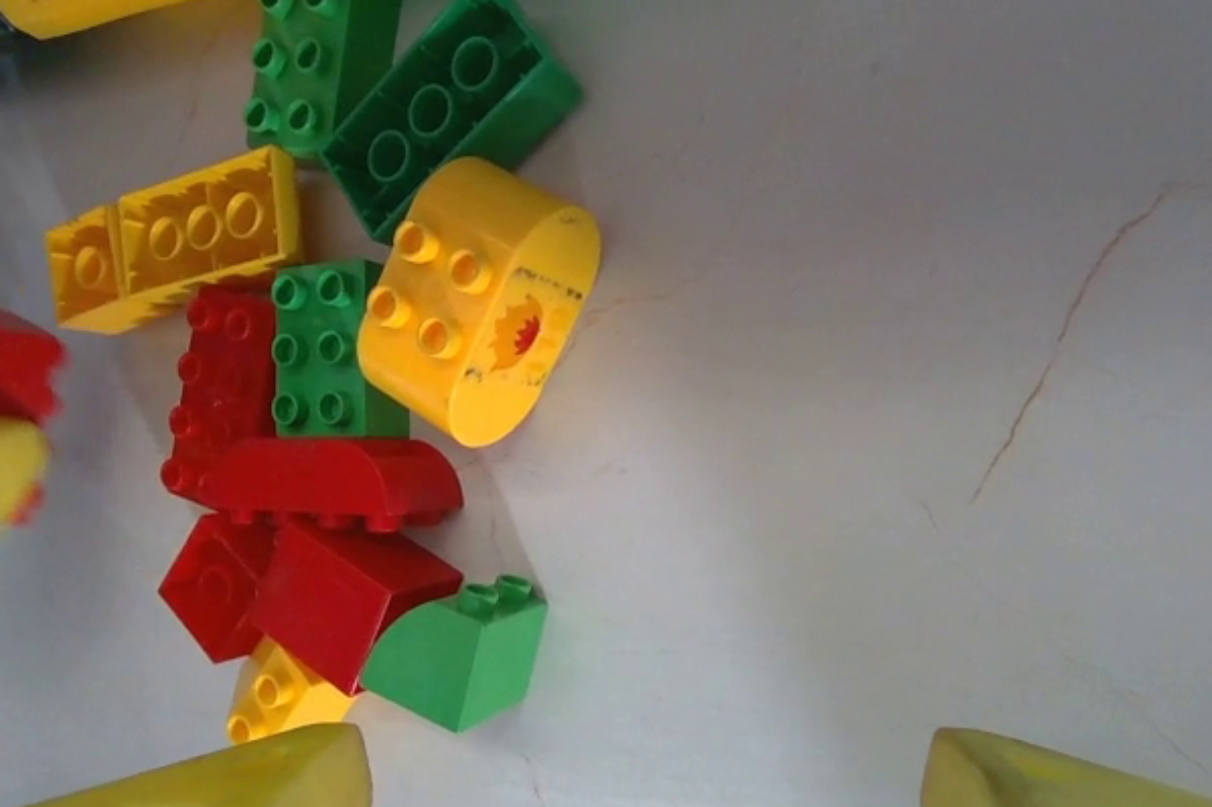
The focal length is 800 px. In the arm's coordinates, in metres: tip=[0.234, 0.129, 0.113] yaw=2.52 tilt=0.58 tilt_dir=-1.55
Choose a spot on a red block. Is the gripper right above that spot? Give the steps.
Red block: pixel (209, 582)
Spot straight below the gripper: (804, 619)
Error right in the image ≈ -0.169 m
Error up in the image ≈ 0.002 m
Image right, in the arm's axes = (cos(yaw), sin(yaw)) = (cos(2.52), sin(2.52)) = (-0.813, 0.582)
Image up, in the arm's axes = (-sin(yaw), cos(yaw)) = (-0.582, -0.813)
Move = error right * image right + error up * image up = -0.169 * (-0.813, 0.582) + 0.002 * (-0.582, -0.813) = (0.136, -0.100) m
New position = tip + move = (0.234, 0.129) + (0.136, -0.100) = (0.370, 0.029) m
Distance to move = sqrt(0.136^2 + (-0.100)^2) = 0.169 m
Lined up (within 0.02 m)? 0.169 >= 0.02, so no
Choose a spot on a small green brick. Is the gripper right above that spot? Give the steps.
Small green brick: pixel (452, 662)
Spot straight below the gripper: (804, 619)
Error right in the image ≈ -0.077 m
Error up in the image ≈ -0.010 m
Image right, in the arm's axes = (cos(yaw), sin(yaw)) = (cos(2.52), sin(2.52)) = (-0.813, 0.582)
Image up, in the arm's axes = (-sin(yaw), cos(yaw)) = (-0.582, -0.813)
Move = error right * image right + error up * image up = -0.077 * (-0.813, 0.582) + (-0.010) * (-0.582, -0.813) = (0.068, -0.037) m
New position = tip + move = (0.234, 0.129) + (0.068, -0.037) = (0.302, 0.092) m
Distance to move = sqrt(0.068^2 + (-0.037)^2) = 0.077 m
Lined up (within 0.02 m)? 0.077 >= 0.02, so no
